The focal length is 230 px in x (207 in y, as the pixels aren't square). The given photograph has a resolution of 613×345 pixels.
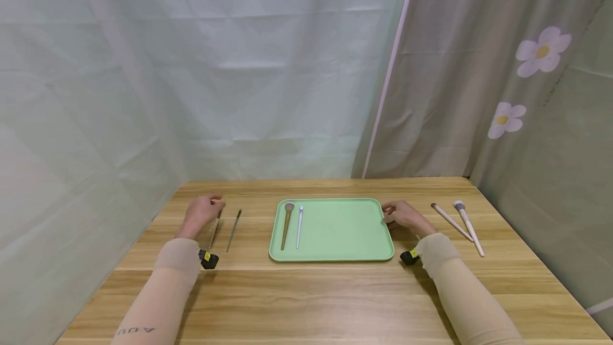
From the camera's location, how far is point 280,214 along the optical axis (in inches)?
25.56

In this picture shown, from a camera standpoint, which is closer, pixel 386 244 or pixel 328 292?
pixel 328 292

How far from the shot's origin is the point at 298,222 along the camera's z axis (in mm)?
628

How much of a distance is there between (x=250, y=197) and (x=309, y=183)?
0.199 meters

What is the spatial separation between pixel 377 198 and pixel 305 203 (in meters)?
0.223

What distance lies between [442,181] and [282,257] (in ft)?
1.959

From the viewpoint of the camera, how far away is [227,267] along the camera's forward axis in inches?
20.67

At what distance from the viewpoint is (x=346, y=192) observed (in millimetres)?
723

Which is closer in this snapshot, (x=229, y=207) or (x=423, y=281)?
(x=423, y=281)

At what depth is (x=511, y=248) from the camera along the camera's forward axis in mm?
546

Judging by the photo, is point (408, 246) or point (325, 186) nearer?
point (408, 246)

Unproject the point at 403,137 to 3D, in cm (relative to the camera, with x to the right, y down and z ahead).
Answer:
(26.6, -12.0, 68.5)

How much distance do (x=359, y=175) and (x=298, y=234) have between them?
0.327 m

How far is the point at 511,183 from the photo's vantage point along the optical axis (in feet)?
2.050

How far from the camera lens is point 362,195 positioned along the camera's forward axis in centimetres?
70.9

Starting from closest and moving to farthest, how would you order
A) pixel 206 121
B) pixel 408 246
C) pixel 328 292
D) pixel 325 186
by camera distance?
pixel 328 292 → pixel 408 246 → pixel 206 121 → pixel 325 186

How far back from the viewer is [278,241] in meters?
0.579

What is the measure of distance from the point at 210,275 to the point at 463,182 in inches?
32.24

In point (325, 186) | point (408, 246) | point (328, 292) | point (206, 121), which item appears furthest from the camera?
point (325, 186)

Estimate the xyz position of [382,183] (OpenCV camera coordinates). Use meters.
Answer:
(0.228, 0.039, 0.766)

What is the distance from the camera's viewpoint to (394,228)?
60.4 centimetres

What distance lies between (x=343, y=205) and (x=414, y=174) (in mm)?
327

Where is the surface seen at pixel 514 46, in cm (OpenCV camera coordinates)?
(47.3, -33.3, 53.6)
